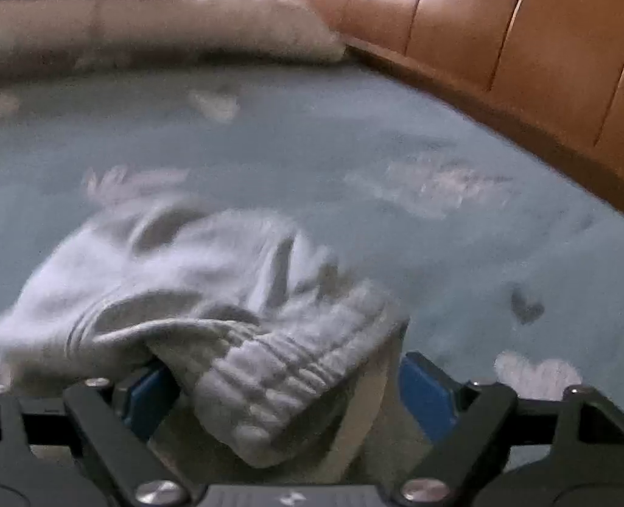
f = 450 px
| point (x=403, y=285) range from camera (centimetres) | 35.5 |
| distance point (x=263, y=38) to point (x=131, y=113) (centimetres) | 42.7 |
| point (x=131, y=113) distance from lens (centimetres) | 56.2 |
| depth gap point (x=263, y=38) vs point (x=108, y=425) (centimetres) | 79.3 |
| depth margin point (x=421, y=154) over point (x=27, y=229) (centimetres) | 28.0 |
